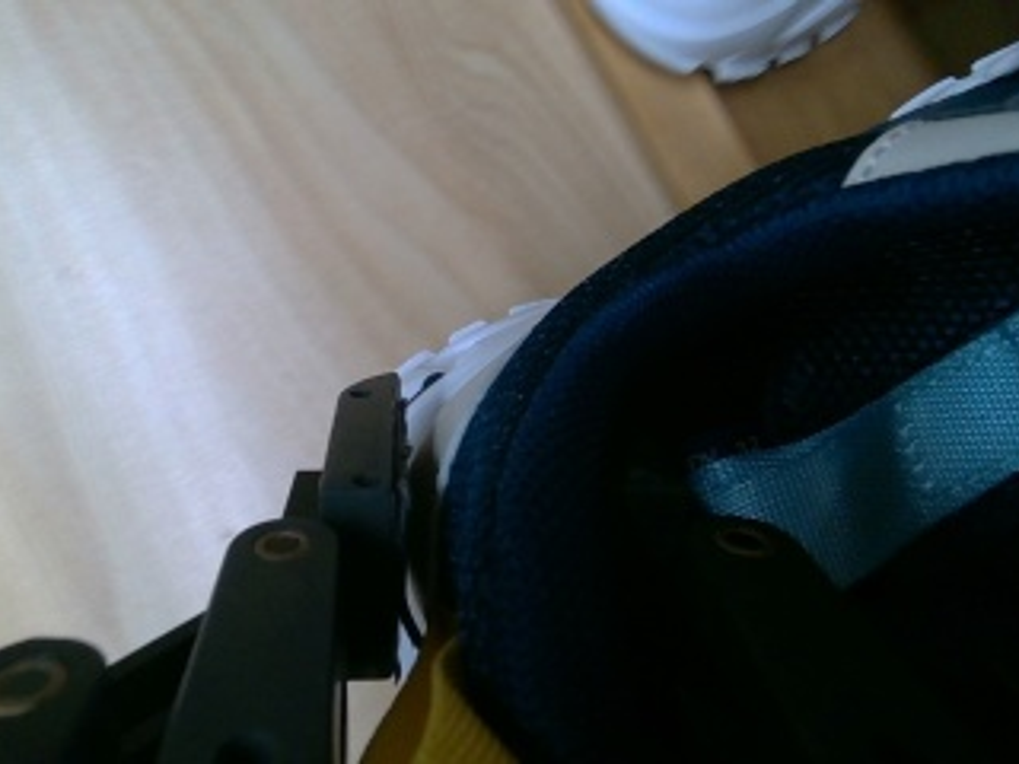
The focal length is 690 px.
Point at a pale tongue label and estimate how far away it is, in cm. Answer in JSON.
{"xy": [858, 485], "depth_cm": 8.8}
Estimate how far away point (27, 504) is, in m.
0.184
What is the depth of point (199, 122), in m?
0.189
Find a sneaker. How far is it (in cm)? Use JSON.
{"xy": [730, 39], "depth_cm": 16.3}
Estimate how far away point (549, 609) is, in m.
0.065
